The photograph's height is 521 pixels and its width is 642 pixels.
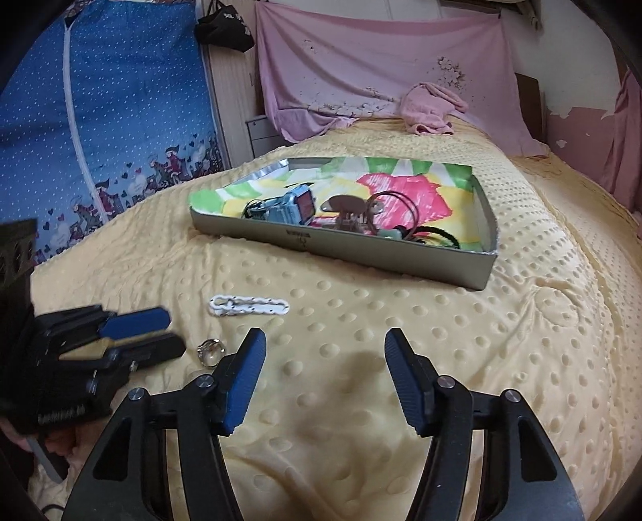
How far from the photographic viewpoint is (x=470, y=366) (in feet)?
0.371

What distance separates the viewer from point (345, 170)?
15.91 inches

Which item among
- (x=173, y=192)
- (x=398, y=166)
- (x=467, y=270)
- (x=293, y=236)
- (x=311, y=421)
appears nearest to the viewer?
(x=311, y=421)

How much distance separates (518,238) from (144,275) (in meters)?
0.421

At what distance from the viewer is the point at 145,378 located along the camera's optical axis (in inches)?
5.22

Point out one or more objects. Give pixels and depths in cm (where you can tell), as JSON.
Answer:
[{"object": "dark bag", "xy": [223, 26]}, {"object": "crumpled pink towel", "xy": [431, 106], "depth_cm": 88.3}]

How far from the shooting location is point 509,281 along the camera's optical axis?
0.552 ft

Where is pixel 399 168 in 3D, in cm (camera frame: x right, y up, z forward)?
(12.5, 16.6, 36.4)

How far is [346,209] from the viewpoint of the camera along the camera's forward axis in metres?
0.218

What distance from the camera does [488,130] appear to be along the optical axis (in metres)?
0.941

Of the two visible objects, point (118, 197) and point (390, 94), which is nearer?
point (118, 197)

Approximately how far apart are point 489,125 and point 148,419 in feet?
5.348

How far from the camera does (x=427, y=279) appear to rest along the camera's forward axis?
181 mm

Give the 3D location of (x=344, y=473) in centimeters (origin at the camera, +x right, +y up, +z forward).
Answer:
(1.0, -8.9, 8.0)

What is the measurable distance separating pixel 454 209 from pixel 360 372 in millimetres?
260

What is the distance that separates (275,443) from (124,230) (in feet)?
1.396

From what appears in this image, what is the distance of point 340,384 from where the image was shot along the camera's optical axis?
0.120 meters

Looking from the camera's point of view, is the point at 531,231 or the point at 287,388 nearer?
the point at 287,388
